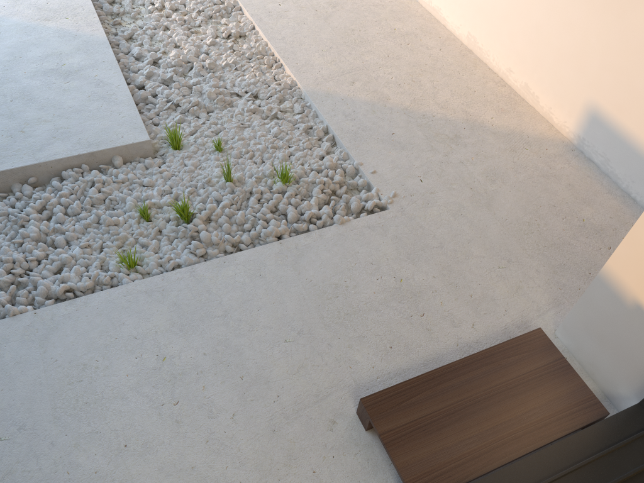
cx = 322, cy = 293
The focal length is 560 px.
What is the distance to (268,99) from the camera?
9.25 feet

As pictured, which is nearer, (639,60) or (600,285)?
(600,285)

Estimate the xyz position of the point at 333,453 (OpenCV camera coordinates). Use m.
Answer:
(0.03, 0.49, 1.70)

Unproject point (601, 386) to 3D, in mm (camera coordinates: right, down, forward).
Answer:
(952, 315, 1891)

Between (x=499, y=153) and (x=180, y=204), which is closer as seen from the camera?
(x=180, y=204)

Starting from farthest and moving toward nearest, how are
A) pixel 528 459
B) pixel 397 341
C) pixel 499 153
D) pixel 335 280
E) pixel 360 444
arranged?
1. pixel 499 153
2. pixel 335 280
3. pixel 397 341
4. pixel 360 444
5. pixel 528 459

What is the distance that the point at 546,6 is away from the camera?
2.64 m

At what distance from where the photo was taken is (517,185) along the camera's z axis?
251 centimetres

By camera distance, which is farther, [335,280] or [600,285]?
[335,280]

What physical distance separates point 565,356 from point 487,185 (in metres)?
0.89

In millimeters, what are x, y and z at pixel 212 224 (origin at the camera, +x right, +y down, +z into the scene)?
(-442, -283, 2249)

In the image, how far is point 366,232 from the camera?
2268mm

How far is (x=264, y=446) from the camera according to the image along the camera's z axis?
169 centimetres

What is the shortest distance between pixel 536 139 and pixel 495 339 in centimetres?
126

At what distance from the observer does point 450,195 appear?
2.44 m

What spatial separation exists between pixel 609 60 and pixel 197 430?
7.51 ft

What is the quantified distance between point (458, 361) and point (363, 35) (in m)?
2.24

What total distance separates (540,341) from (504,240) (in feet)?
1.85

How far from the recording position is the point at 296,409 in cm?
177

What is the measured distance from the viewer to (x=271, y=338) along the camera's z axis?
6.33 ft

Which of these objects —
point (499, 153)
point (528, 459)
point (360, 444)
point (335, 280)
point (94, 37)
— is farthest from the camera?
point (94, 37)

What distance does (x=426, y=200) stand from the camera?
94.8 inches

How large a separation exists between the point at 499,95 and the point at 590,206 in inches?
33.7
